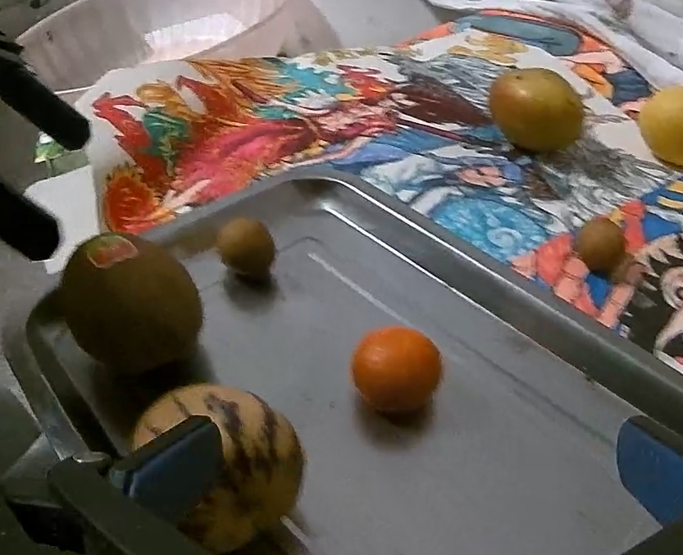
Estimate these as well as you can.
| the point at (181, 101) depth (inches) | 15 |
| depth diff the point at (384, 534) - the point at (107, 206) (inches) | -5 |
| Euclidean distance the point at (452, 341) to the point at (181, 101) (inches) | 10 |
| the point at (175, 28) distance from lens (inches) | 48 |
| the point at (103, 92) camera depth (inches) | 15 |
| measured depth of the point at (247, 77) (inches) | 17 |
